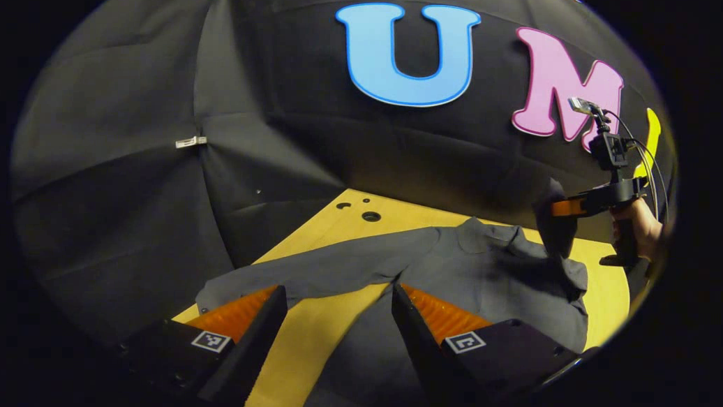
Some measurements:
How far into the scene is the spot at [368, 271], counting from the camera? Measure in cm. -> 39.8
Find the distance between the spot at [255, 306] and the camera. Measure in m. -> 0.112
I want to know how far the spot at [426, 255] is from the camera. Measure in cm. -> 44.3
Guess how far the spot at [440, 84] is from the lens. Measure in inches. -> 15.5
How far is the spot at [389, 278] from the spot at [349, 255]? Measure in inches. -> 3.8
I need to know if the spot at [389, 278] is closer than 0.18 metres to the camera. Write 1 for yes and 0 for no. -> 0
